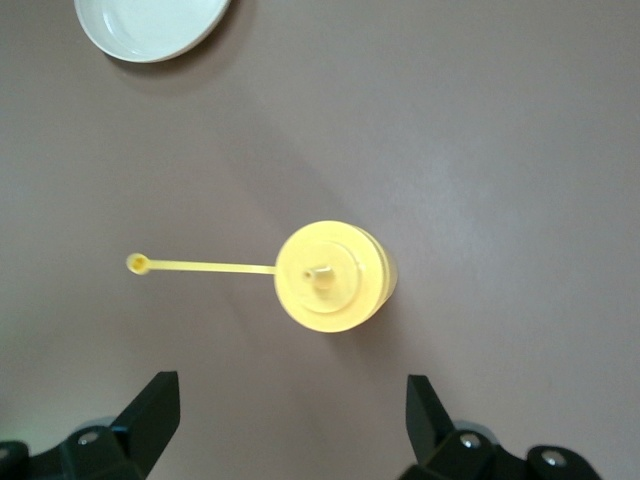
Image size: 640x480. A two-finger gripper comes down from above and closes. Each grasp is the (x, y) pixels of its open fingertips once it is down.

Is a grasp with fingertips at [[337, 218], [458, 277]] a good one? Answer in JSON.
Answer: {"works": false, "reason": "finger_hits_object"}

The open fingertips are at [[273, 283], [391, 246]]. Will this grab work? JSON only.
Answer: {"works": true}

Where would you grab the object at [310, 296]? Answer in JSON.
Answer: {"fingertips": [[322, 205], [346, 346]]}

